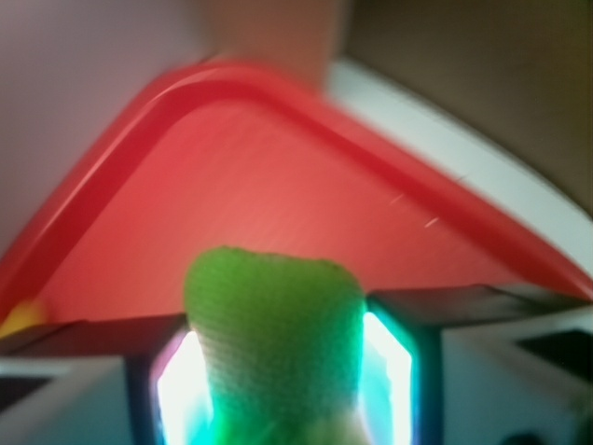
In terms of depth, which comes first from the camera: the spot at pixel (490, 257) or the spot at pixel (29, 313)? spot at pixel (29, 313)
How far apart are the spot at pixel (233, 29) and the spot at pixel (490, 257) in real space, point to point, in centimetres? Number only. 18.1
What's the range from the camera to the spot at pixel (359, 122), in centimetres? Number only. 15.9
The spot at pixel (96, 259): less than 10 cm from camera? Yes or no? no
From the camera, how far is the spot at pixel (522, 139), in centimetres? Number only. 16.8
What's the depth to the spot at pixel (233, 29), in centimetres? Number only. 15.9
